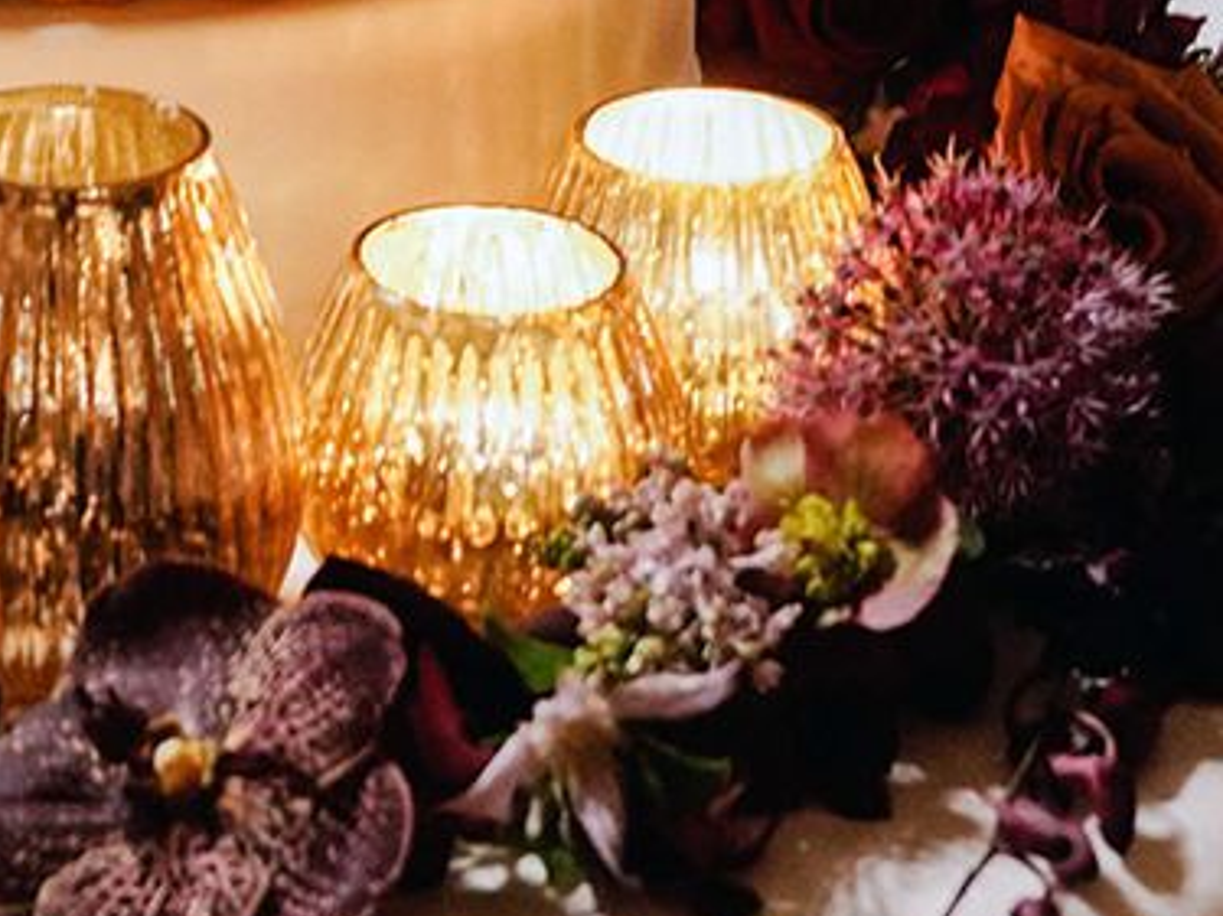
<question>camera to the gold votive candle holder at (73, 360) distance pls
Use cm.</question>
<answer>111.0</answer>
<question>How much is the distance from the gold votive candle holder at (73, 360) to pixel (366, 409) (cm)?</question>
<answer>6.6</answer>
<question>how far is pixel (810, 682) from pixel (197, 249) in real life
Use cm.</question>
<answer>14.8</answer>
<question>Would you say pixel (197, 249) lies more than 200cm from where the camera is?</question>
<answer>Nope.</answer>
<question>At what distance from the camera does pixel (366, 409) appear (cm)?</question>
<answer>113.2</answer>
